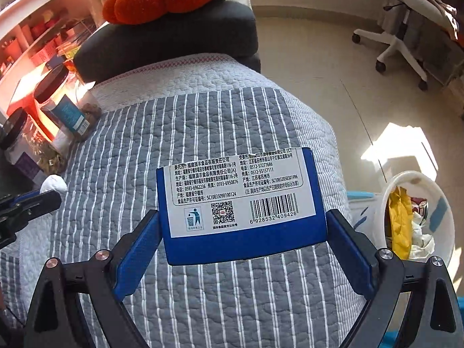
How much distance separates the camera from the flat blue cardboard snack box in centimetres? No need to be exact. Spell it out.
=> Ten centimetres
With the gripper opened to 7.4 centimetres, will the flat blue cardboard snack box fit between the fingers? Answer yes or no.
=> Yes
